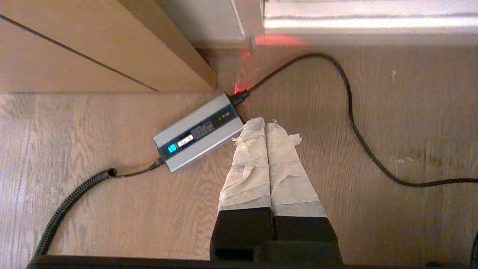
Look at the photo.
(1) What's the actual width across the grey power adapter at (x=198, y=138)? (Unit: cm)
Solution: Maybe 10.5 cm.
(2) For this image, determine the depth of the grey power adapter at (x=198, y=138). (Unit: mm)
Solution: About 598 mm.
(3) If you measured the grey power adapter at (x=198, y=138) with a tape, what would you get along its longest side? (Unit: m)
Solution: It comes to about 0.223 m.
